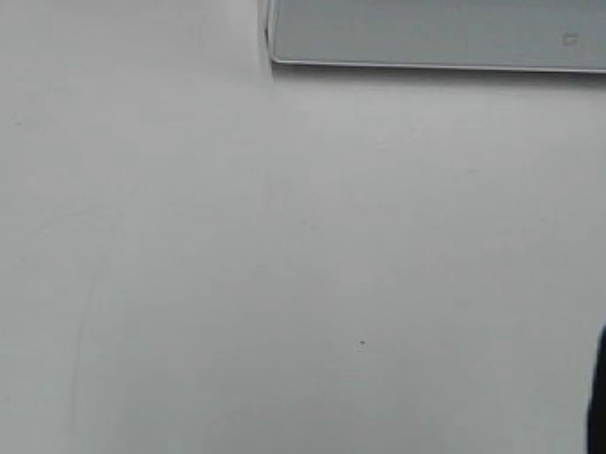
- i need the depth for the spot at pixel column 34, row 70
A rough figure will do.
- 53 centimetres
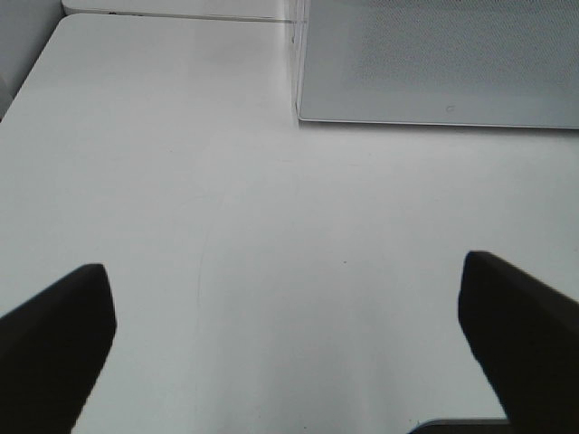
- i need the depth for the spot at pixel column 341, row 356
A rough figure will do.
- 36 centimetres
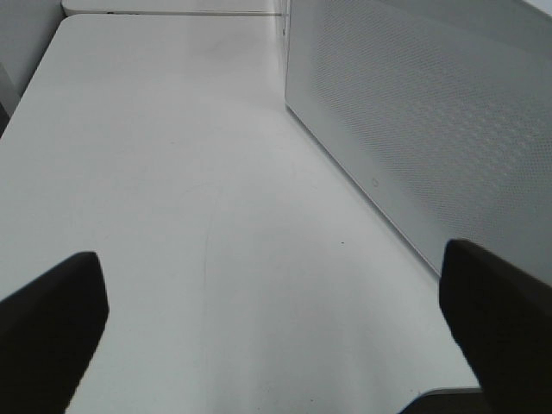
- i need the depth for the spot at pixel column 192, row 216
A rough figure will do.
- 43 centimetres
